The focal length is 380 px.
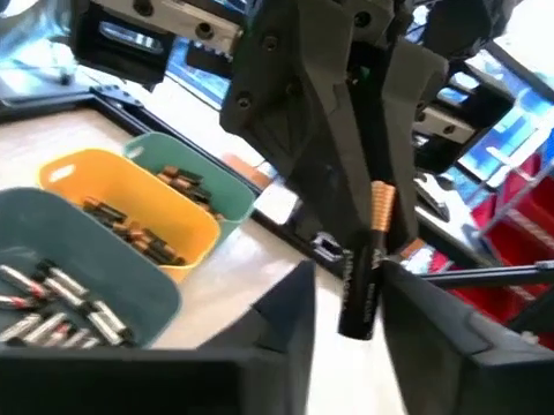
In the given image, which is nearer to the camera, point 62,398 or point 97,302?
point 62,398

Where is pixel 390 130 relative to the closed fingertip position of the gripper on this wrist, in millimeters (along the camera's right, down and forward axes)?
(19, -45, 9)

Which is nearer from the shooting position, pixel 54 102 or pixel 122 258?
pixel 122 258

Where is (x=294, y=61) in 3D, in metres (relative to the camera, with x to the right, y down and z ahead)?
(0.006, -0.047, 0.120)

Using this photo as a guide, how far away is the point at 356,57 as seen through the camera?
5.40 inches

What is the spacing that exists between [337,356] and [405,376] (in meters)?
0.388

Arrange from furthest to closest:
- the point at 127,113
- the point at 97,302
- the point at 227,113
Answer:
1. the point at 127,113
2. the point at 97,302
3. the point at 227,113

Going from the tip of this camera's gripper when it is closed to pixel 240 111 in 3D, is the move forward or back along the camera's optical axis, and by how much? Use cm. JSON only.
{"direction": "forward", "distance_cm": 3.1}

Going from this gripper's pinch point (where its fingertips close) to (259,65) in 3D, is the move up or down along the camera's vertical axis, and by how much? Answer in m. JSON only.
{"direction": "up", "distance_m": 0.070}

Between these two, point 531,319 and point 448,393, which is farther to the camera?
point 531,319

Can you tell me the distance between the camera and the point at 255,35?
0.129m

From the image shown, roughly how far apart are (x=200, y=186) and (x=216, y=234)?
0.131 metres

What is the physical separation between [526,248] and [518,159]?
542 millimetres

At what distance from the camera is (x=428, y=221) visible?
0.903m

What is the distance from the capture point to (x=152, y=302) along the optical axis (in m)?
0.310

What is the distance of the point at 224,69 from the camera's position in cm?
15.4

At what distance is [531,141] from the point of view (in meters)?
2.126

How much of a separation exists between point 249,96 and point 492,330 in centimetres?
10.8

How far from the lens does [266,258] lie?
1.661ft

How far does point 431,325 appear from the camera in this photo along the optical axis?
2.56 inches

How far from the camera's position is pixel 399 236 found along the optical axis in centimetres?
10.4

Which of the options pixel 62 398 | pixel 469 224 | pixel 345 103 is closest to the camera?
pixel 62 398

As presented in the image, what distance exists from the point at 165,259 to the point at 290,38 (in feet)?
1.027

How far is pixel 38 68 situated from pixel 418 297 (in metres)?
0.606

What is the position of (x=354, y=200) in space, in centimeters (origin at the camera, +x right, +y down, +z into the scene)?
(2.2, -0.2, 10.3)

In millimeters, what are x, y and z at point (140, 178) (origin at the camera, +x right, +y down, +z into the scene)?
(-142, -31, 399)

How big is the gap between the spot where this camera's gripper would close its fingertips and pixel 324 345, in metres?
0.361
